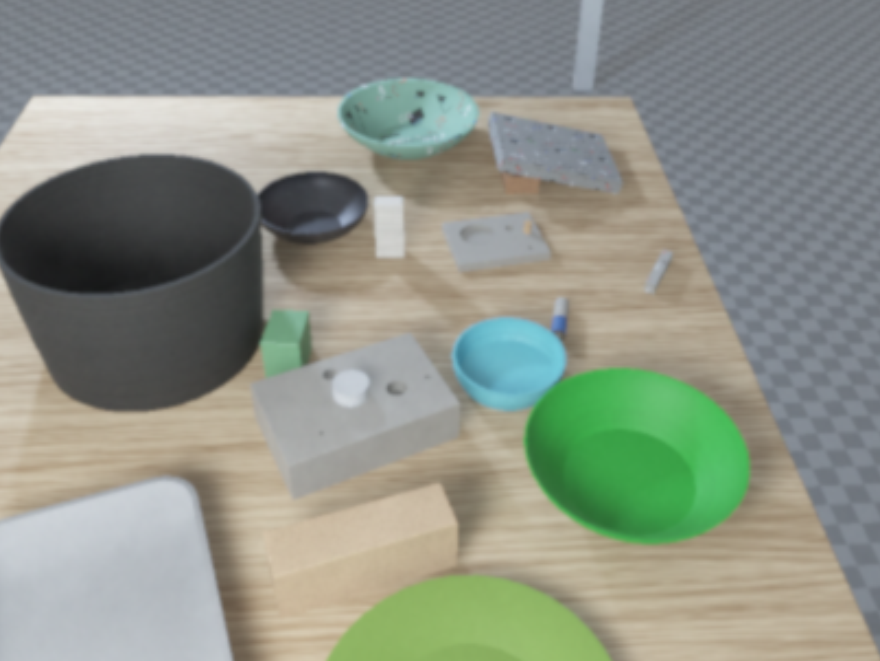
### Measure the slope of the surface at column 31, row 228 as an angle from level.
87 deg

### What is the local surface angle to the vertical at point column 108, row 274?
7 deg

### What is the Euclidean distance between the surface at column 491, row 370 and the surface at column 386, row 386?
11.1 centimetres

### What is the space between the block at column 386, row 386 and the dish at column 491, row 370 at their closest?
2.2 centimetres

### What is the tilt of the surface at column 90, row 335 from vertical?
4 deg

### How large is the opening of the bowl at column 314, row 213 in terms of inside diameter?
11.9 centimetres

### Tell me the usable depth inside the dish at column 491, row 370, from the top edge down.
2.1 centimetres

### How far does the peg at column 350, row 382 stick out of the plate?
1.2 centimetres

